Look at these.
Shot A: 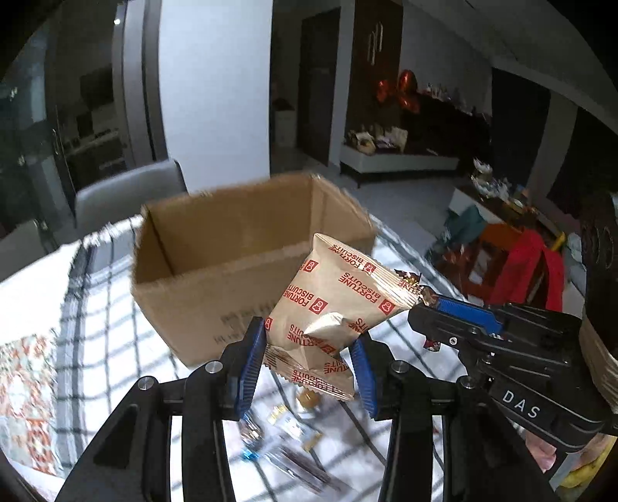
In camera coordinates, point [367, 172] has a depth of 235 centimetres.
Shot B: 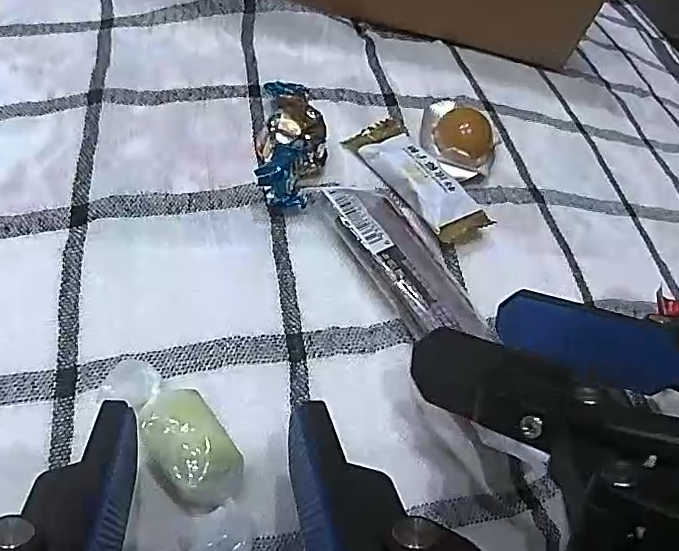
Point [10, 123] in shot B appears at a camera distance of 17 centimetres.
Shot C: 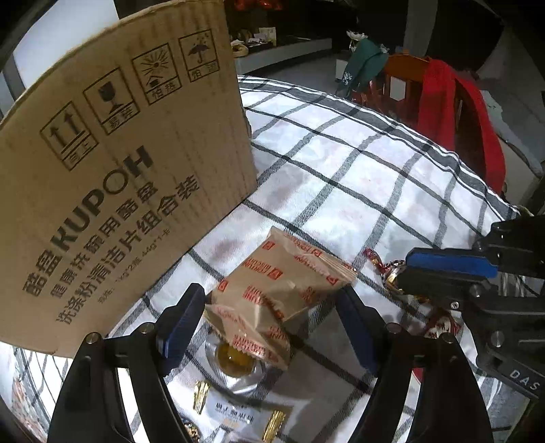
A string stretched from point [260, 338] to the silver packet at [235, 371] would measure 4 centimetres.
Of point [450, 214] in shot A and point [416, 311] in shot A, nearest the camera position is point [416, 311] in shot A.
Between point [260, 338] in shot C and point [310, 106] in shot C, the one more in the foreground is point [260, 338] in shot C.
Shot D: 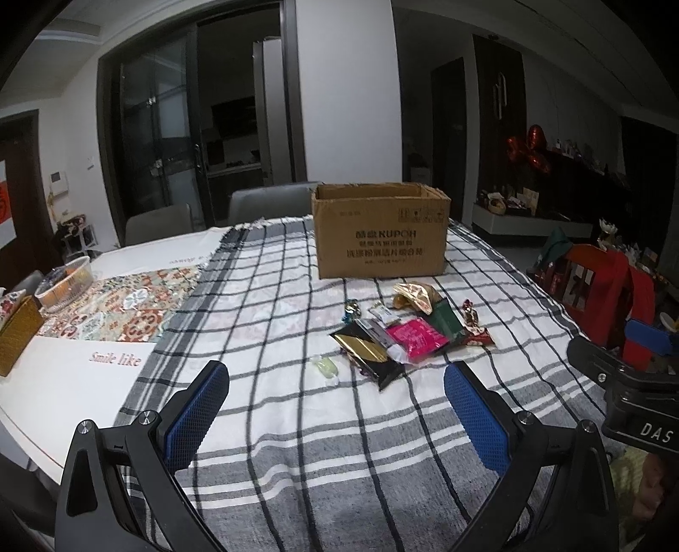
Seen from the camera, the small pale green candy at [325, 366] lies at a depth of 29 centimetres.
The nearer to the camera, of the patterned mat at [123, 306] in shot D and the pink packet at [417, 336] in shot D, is the pink packet.
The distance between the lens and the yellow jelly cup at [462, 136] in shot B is 23 centimetres.
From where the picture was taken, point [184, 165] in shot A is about 111 centimetres away.
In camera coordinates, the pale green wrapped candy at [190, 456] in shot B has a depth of 13 centimetres.
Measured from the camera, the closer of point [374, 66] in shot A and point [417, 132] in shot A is point [374, 66] in shot A.
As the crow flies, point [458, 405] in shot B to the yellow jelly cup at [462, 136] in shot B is 12 centimetres.
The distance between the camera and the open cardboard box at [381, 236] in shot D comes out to 42 centimetres.
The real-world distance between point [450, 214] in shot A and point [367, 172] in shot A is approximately 100 centimetres.
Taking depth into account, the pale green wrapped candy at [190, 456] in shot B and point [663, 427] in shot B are 10 centimetres apart.
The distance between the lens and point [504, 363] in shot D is 28 centimetres.
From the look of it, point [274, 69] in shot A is 252 centimetres from the camera.
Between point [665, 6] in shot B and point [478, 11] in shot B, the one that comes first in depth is point [478, 11] in shot B.
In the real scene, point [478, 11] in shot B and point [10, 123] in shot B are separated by 22 centimetres, point to point.
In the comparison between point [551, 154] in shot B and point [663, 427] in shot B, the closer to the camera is point [663, 427] in shot B.
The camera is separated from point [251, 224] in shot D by 83 centimetres.
